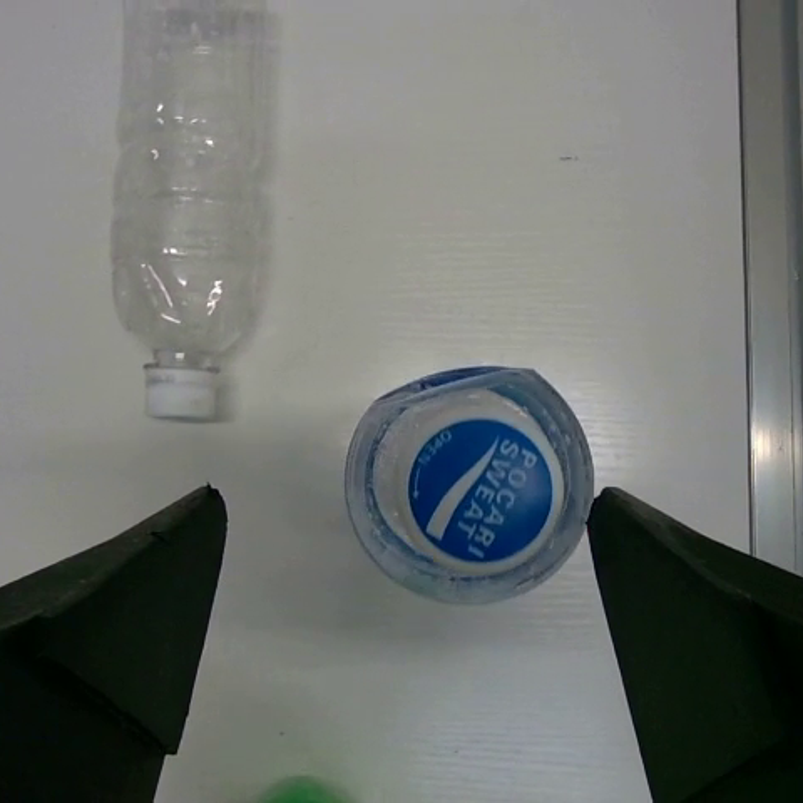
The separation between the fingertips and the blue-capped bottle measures one inch.
